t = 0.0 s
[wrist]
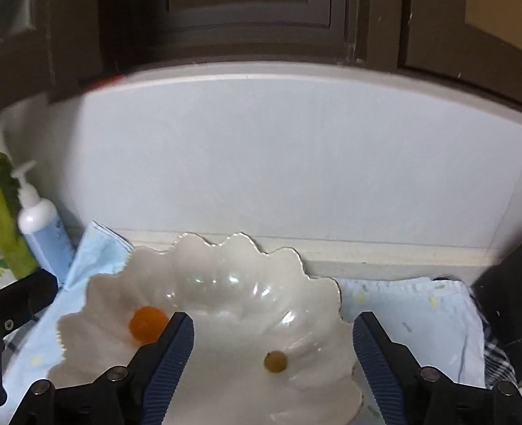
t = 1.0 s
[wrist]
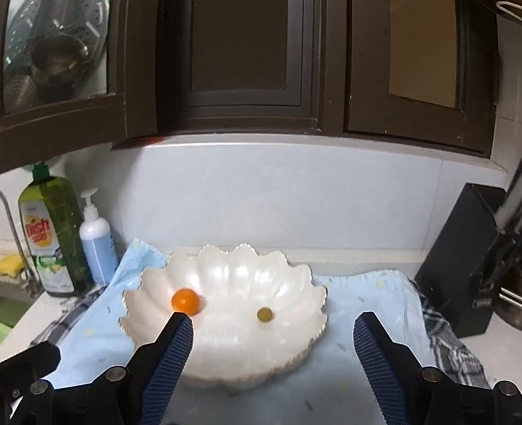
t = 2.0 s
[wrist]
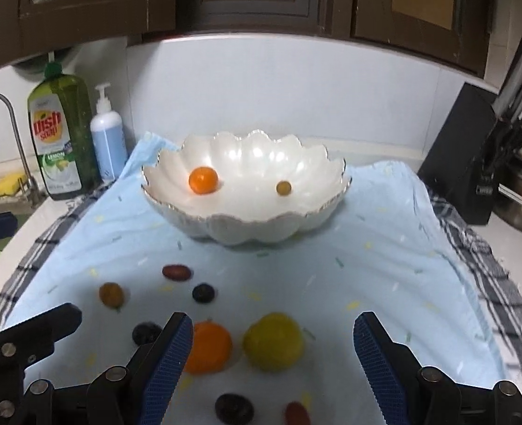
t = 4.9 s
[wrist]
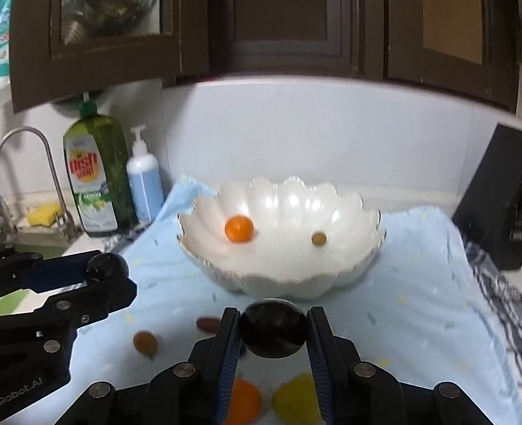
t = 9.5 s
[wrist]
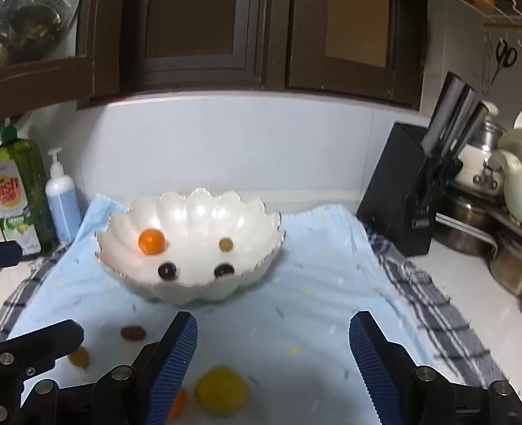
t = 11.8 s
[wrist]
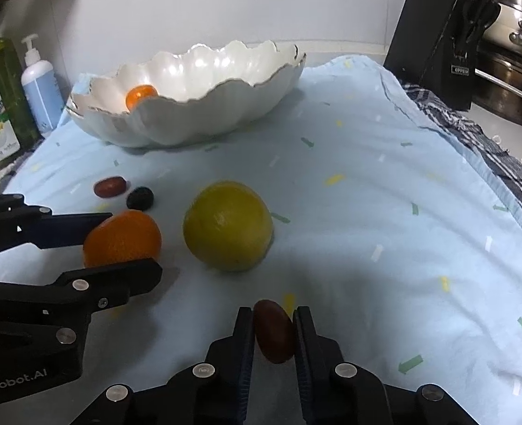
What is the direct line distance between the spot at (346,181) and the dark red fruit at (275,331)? About 14cm apart.
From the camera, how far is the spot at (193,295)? Roughly 15cm.
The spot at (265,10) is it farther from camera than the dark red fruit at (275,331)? yes
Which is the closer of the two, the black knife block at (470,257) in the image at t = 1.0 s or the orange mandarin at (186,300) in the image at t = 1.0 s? The black knife block, it seems.
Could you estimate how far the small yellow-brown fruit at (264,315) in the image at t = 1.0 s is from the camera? Approximately 40cm.
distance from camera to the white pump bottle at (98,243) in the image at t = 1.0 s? Estimated at 45cm.
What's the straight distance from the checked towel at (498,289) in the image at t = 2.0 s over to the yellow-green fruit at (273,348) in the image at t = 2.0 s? Roughly 32cm.
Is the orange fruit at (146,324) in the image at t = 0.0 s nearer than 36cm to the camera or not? yes
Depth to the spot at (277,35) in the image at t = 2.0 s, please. It's roughly 43cm from the lens.
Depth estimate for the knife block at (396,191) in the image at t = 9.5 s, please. Roughly 47cm.
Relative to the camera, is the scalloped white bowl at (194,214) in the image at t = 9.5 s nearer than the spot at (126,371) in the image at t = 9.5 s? no
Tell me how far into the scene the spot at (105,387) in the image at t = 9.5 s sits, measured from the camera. 6cm, roughly.
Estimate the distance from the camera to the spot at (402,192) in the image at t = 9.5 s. Somewhere near 45cm.
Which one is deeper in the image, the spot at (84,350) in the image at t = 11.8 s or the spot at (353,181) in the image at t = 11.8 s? I'd go with the spot at (353,181) in the image at t = 11.8 s.
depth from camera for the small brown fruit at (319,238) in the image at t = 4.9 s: Maybe 43cm.
